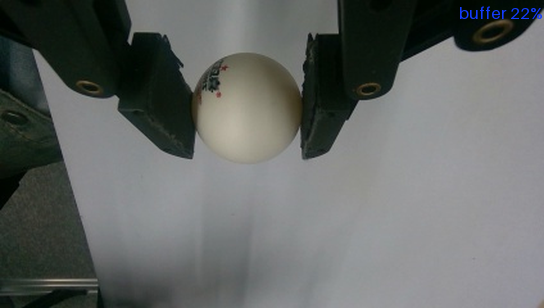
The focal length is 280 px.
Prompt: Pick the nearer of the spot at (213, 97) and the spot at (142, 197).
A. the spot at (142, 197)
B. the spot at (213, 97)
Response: B

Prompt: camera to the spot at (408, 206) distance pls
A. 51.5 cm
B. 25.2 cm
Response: B

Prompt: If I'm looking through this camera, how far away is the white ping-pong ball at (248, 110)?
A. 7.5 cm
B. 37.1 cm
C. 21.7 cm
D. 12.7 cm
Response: A

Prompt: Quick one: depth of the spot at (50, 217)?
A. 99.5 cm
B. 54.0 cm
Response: A

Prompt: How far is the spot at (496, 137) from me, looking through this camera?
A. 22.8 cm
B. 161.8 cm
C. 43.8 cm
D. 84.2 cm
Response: A

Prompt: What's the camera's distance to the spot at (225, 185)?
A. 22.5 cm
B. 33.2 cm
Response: A

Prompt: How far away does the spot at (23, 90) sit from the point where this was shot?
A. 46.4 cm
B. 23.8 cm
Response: B

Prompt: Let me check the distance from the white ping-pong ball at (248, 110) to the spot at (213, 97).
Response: 1.0 cm

